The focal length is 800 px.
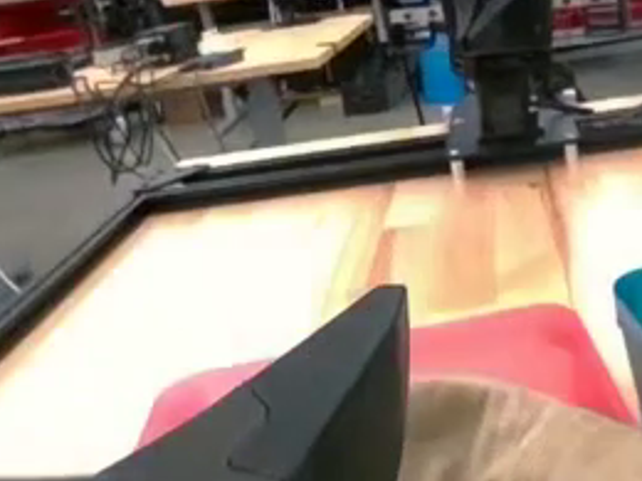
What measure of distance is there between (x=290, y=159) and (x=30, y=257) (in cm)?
285.6

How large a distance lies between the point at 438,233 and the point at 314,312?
13.5cm

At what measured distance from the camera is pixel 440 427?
24.8 cm

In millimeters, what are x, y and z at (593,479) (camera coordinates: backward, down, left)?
(-198, 61, -70)

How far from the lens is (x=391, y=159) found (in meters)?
0.805

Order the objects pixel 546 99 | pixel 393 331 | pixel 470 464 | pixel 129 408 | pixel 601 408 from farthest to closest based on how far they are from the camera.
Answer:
1. pixel 546 99
2. pixel 129 408
3. pixel 601 408
4. pixel 470 464
5. pixel 393 331

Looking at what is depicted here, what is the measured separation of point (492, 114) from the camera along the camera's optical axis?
29.39 inches

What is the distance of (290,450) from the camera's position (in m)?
0.066

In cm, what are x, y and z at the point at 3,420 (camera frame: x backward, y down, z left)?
(-53.0, 10.7, 18.5)

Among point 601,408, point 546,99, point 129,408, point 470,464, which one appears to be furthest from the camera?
point 546,99

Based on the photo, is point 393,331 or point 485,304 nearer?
point 393,331

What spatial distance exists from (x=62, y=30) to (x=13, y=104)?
9.994 feet

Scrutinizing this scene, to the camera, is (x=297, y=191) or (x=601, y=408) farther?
(x=297, y=191)

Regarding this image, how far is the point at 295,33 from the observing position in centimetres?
271.5

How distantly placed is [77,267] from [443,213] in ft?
1.017

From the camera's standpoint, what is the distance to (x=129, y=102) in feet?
8.047

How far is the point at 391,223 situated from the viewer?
2.263 ft

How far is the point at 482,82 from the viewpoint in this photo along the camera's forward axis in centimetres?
73.2

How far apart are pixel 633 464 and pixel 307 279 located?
435mm

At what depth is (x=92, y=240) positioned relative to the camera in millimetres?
760

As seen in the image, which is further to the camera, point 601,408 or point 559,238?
point 559,238

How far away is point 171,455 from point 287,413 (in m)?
0.010

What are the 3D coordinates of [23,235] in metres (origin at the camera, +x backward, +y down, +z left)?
(-3.749, -0.031, 1.247)
